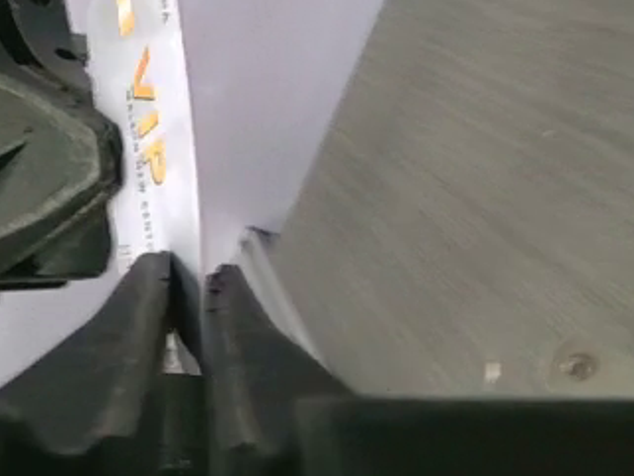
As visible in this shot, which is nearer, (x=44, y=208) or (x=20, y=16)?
(x=44, y=208)

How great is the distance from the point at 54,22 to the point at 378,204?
352 millimetres

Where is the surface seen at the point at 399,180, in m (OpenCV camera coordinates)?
(0.055, -0.040, 0.542)

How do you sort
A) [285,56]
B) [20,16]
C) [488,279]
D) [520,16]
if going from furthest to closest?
1. [285,56]
2. [520,16]
3. [488,279]
4. [20,16]

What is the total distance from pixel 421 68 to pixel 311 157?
8.69 inches

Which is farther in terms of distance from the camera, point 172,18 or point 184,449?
point 184,449

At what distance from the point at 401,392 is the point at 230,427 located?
414 millimetres

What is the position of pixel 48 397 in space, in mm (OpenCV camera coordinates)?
(-28, 17, 78)

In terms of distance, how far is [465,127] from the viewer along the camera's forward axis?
0.491 m

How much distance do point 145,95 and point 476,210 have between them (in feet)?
1.095

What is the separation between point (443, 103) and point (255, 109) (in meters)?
0.249

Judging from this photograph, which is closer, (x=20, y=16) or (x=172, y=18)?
(x=172, y=18)

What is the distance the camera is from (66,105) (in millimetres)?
173

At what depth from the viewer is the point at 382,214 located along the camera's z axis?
21.76 inches

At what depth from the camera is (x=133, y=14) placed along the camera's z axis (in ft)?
0.495

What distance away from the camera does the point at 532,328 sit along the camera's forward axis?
0.394m

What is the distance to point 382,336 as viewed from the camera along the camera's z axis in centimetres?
51.1

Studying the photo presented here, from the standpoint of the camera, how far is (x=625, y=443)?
0.036 m

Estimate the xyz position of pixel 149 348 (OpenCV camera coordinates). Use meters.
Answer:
(-0.021, 0.014, 0.098)

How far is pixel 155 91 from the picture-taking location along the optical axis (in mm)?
142

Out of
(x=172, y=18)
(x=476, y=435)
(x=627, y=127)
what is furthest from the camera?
(x=627, y=127)

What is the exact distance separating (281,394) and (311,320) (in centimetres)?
52.5

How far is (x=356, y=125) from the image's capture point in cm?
62.5
